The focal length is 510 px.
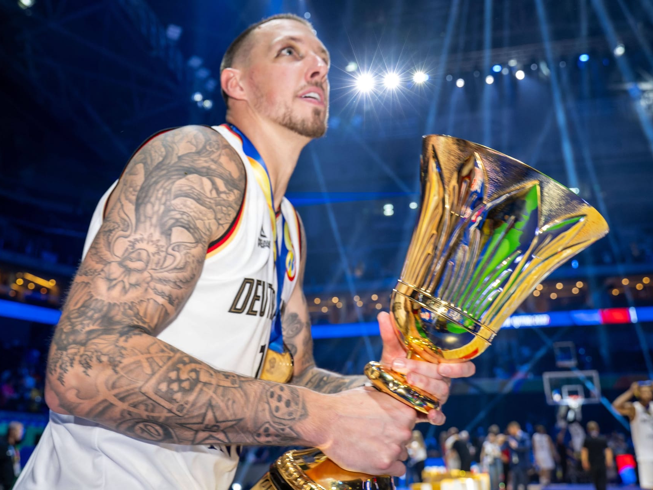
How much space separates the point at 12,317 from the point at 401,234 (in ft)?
43.8

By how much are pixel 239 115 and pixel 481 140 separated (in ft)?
51.5

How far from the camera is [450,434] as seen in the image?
10.3 metres

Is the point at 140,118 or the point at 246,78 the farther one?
the point at 140,118

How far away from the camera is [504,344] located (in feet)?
60.1

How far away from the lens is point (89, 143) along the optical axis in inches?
504

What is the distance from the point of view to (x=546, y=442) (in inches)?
360

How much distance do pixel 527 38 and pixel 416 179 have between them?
7.01 metres

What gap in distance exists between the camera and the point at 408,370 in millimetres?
944

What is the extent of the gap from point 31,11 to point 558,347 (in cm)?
1697

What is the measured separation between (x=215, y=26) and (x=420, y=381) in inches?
369

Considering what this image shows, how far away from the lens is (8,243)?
15895 mm

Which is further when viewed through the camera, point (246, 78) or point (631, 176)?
point (631, 176)

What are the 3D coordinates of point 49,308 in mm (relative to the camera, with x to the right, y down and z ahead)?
(-9034, 2068, 16850)

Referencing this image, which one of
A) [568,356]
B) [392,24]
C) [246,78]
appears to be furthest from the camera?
[568,356]

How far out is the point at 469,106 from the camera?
1467 cm

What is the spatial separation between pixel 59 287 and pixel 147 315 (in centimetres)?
1888

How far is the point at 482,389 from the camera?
17752mm

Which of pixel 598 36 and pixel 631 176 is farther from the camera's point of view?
pixel 631 176

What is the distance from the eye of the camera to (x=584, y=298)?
18124mm

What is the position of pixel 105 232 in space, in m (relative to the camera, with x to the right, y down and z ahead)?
(-0.41, -0.02, 0.95)

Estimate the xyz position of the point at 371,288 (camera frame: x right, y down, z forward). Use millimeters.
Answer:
(1720, 1665, 19239)

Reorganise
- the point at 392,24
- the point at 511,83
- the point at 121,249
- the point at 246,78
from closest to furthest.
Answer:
the point at 121,249, the point at 246,78, the point at 392,24, the point at 511,83
